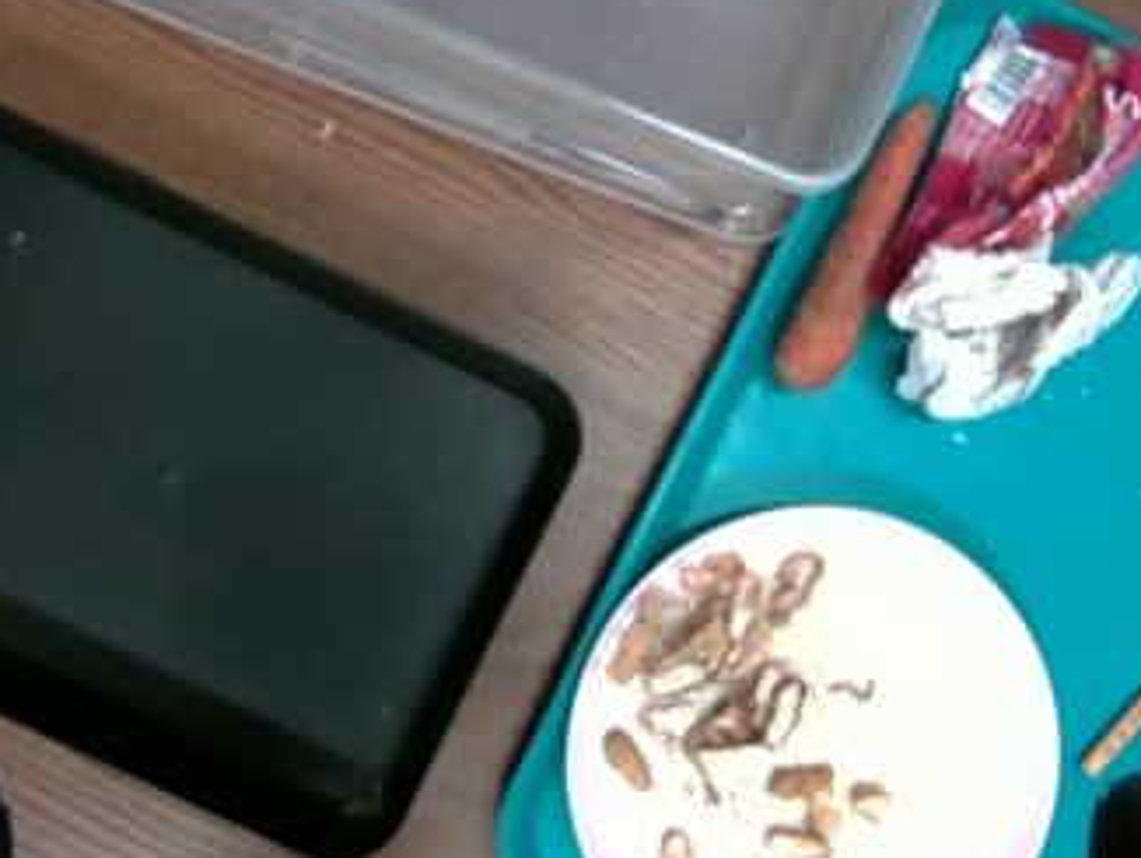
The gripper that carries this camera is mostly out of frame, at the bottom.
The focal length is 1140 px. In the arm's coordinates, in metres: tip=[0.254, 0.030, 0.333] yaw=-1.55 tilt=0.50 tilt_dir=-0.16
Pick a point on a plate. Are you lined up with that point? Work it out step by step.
Plate: pixel (911, 621)
Spot straight below the gripper: (459, 535)
Offset right in the picture ≈ 0.172 m
Offset up in the picture ≈ -0.032 m
Picture right, in the arm's axes = (cos(yaw), sin(yaw)) = (cos(-1.55), sin(-1.55)) = (0.021, -1.000)
Picture up, in the arm's axes = (-sin(yaw), cos(yaw)) = (1.000, 0.021)
Move = offset right × picture right + offset up × picture up = 0.172 × (0.021, -1.000) + (-0.032) × (1.000, 0.021) = (-0.028, -0.173) m
Goal = tip + move = (0.254, 0.030) + (-0.028, -0.173) = (0.226, -0.143) m
Length of the move = √((-0.028)² + (-0.173)²) = 0.175 m
Lined up (within 0.02 m)? 0.175 ≥ 0.02, so no
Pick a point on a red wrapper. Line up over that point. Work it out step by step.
Red wrapper: pixel (1051, 127)
Spot straight below the gripper: (459, 535)
Offset right in the picture ≈ 0.226 m
Offset up in the picture ≈ 0.159 m
Picture right, in the arm's axes = (cos(yaw), sin(yaw)) = (cos(-1.55), sin(-1.55)) = (0.021, -1.000)
Picture up, in the arm's axes = (-sin(yaw), cos(yaw)) = (1.000, 0.021)
Move = offset right × picture right + offset up × picture up = 0.226 × (0.021, -1.000) + 0.159 × (1.000, 0.021) = (0.164, -0.223) m
Goal = tip + move = (0.254, 0.030) + (0.164, -0.223) = (0.418, -0.193) m
Length of the move = √(0.164² + (-0.223)²) = 0.277 m
Lined up to begin with (within 0.02 m)? 0.277 ≥ 0.02, so no
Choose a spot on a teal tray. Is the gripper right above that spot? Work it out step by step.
Teal tray: pixel (1114, 495)
Spot straight below the gripper: (459, 535)
Offset right in the picture ≈ 0.260 m
Offset up in the picture ≈ 0.017 m
Picture right, in the arm's axes = (cos(yaw), sin(yaw)) = (cos(-1.55), sin(-1.55)) = (0.021, -1.000)
Picture up, in the arm's axes = (-sin(yaw), cos(yaw)) = (1.000, 0.021)
Move = offset right × picture right + offset up × picture up = 0.260 × (0.021, -1.000) + 0.017 × (1.000, 0.021) = (0.022, -0.260) m
Goal = tip + move = (0.254, 0.030) + (0.022, -0.260) = (0.276, -0.230) m
Length of the move = √(0.022² + (-0.260)²) = 0.261 m
Lined up (within 0.02 m)? 0.261 ≥ 0.02, so no
